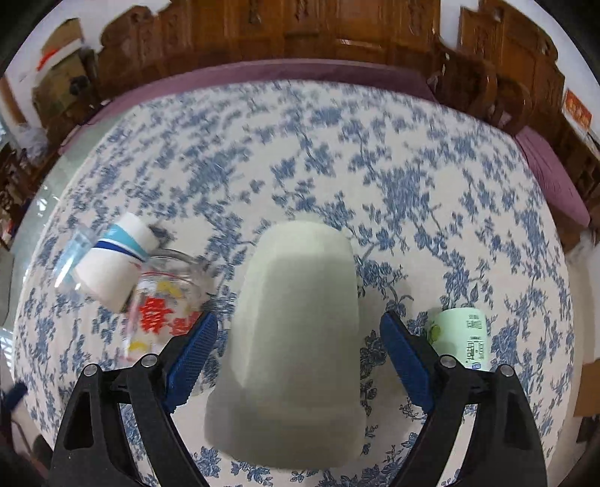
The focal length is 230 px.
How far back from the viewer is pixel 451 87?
468 millimetres

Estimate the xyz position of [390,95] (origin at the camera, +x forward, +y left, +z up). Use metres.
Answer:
(0.346, -0.179, 0.304)

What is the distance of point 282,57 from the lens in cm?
76.4

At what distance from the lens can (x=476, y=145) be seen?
0.921 ft

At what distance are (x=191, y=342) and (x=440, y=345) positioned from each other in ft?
0.498

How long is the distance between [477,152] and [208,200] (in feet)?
1.359

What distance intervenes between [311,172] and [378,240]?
0.108 meters

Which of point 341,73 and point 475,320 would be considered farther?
point 341,73

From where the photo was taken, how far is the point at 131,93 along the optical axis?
2.896 ft

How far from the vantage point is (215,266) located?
0.204 meters

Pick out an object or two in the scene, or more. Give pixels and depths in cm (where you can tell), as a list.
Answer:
- small green cup (463, 337): 11.7 cm
- big cream tumbler (296, 330)

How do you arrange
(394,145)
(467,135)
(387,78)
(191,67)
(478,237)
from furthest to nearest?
1. (191,67)
2. (387,78)
3. (467,135)
4. (394,145)
5. (478,237)

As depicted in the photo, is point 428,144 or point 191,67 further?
point 191,67

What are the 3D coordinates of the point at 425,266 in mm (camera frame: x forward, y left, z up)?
(192, -118, -13)

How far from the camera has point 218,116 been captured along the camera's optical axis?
0.329 m

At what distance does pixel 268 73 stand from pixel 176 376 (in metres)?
0.954

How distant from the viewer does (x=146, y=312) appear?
128mm

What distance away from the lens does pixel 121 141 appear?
1.139 feet
